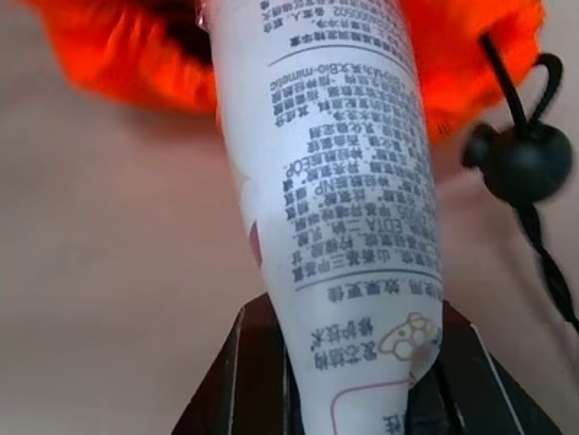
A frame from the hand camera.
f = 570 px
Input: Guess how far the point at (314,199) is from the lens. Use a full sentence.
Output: Judging by eye, the point at (314,199) is 6.8 centimetres from the camera.
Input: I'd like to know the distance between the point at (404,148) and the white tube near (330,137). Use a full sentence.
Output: Going straight from the point at (404,148) to the white tube near (330,137) covers 1.0 centimetres.
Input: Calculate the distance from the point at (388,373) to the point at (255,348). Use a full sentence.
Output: The distance of the point at (388,373) from the point at (255,348) is about 1.7 centimetres.
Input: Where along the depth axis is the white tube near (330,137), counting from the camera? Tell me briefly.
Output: The depth of the white tube near (330,137) is 7.2 centimetres.
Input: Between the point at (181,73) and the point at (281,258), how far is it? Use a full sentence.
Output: Going straight from the point at (281,258) to the point at (181,73) covers 9.2 centimetres.
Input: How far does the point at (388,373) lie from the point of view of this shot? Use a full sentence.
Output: The distance from the camera to the point at (388,373) comes out to 6.1 centimetres.
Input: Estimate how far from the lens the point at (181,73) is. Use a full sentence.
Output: The picture puts the point at (181,73) at a depth of 14.6 centimetres.
